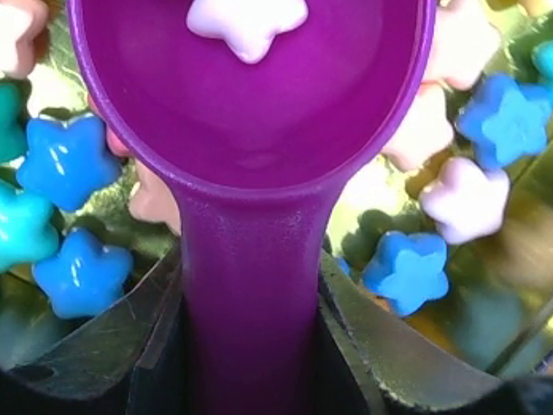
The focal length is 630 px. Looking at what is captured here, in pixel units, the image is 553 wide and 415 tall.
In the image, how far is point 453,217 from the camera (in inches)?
6.42

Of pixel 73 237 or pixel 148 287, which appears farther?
pixel 73 237

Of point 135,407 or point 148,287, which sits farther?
point 148,287

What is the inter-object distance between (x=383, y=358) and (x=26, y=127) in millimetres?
101

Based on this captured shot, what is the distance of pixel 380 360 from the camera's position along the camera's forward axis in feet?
0.267

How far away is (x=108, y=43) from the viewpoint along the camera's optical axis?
9.9 centimetres

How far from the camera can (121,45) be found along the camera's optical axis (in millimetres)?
102

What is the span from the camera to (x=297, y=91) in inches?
4.25

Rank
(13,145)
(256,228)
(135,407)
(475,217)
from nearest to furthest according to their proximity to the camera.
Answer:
(135,407), (256,228), (13,145), (475,217)

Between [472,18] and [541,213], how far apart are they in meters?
0.054

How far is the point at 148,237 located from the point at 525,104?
100 mm

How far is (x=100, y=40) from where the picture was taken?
0.319 ft

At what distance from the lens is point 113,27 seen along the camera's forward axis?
10.1 centimetres

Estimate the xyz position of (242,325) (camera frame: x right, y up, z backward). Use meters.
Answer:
(-0.006, -0.019, -0.101)

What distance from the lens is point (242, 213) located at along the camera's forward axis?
9.6 cm

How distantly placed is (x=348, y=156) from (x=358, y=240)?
3.19 inches

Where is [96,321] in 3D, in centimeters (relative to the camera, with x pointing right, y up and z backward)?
(-2.8, -1.8, -9.7)

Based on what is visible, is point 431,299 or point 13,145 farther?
point 431,299

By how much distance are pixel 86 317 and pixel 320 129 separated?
0.287 feet

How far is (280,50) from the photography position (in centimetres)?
10.9

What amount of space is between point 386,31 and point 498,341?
0.087 m

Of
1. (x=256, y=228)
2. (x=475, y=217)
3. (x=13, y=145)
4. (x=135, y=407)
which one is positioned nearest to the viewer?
(x=135, y=407)

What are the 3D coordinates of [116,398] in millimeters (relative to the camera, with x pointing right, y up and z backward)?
(-15, -18, -61)
